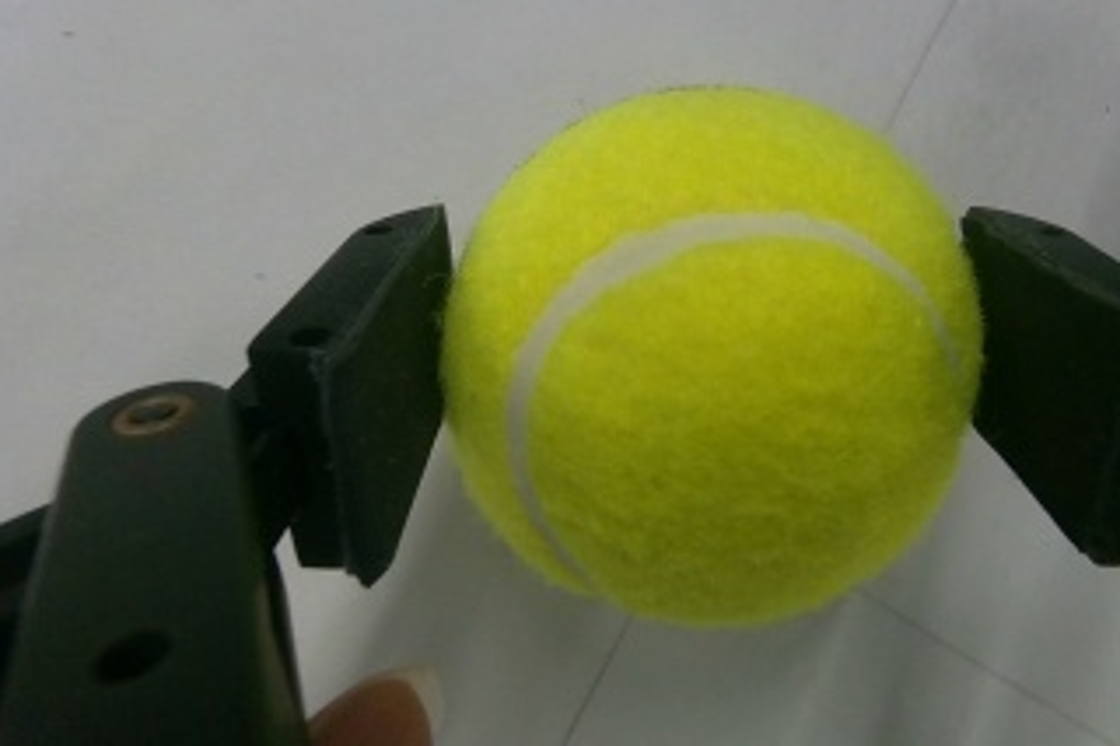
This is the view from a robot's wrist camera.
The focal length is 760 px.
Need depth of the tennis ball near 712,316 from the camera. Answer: From the lens, the tennis ball near 712,316 is about 7.7cm away.
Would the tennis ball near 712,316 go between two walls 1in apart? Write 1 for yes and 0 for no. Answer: 0
